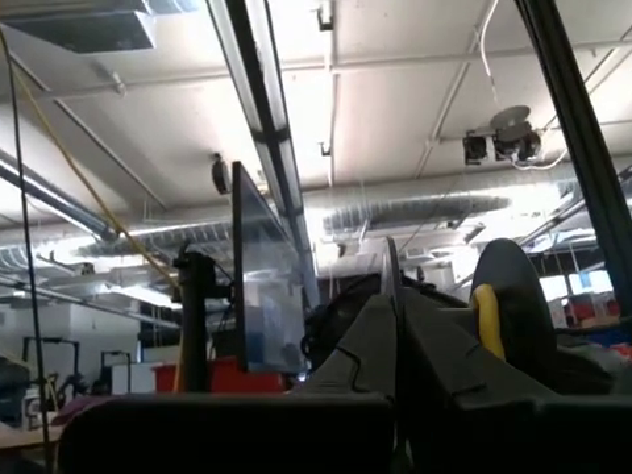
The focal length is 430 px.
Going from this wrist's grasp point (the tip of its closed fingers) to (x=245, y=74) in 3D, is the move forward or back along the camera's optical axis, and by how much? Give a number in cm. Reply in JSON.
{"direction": "forward", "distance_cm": 185.6}

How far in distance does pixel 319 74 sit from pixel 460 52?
98.0cm

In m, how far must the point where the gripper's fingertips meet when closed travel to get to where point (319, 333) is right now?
0.35

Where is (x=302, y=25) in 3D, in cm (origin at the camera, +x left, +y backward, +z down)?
(8.1, -262.8, -129.4)

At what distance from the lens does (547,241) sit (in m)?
4.71

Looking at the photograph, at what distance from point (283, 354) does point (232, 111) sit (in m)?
2.57

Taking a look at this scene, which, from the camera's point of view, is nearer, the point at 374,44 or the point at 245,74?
the point at 245,74

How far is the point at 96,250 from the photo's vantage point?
461.7cm

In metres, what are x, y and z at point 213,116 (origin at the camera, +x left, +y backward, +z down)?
(0.770, -3.318, -0.916)

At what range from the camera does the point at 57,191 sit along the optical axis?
3.84m

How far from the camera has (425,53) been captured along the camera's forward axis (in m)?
2.85

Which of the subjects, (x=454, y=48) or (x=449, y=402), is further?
(x=454, y=48)

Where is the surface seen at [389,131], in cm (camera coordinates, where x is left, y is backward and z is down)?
(-62.3, -358.4, -89.7)

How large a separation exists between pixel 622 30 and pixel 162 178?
3.80 metres

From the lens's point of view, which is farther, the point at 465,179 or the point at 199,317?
the point at 465,179

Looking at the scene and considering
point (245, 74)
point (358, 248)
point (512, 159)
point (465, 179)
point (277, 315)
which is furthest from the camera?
point (358, 248)

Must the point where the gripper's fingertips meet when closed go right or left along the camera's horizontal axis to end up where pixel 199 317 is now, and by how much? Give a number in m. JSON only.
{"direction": "left", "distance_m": 0.269}

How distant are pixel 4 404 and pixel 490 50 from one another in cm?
445.6

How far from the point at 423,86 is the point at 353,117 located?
23.47 inches

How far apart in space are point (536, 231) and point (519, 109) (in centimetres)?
180.1

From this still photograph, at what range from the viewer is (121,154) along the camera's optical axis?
3.70 metres

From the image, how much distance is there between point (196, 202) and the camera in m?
4.46

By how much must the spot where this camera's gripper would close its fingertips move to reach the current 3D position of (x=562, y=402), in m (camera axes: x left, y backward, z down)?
(-0.002, 0.074, -0.006)

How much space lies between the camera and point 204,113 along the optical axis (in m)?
3.29

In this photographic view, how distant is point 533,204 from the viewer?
4312 mm

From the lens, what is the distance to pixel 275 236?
1150 millimetres

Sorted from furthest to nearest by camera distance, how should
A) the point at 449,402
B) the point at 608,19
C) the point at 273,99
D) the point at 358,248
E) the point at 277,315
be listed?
1. the point at 358,248
2. the point at 608,19
3. the point at 273,99
4. the point at 277,315
5. the point at 449,402
